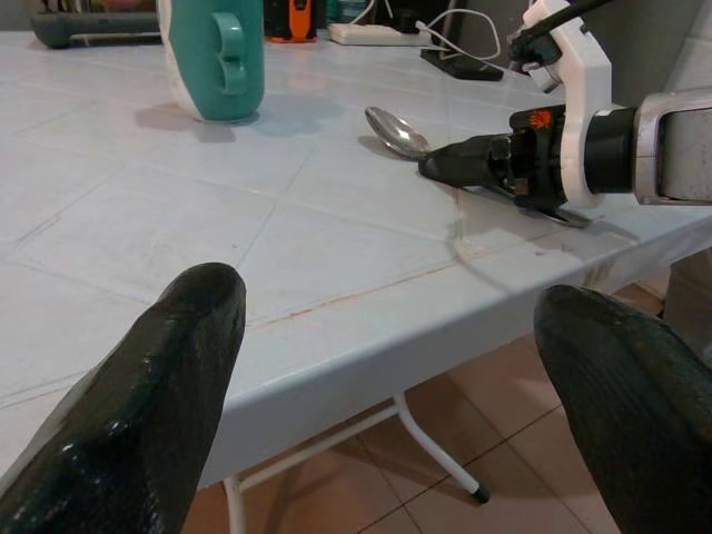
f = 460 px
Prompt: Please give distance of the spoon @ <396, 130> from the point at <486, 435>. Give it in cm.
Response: 80.2 cm

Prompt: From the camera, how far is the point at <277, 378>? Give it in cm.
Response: 17.2 cm

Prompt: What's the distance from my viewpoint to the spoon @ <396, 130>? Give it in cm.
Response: 36.1 cm

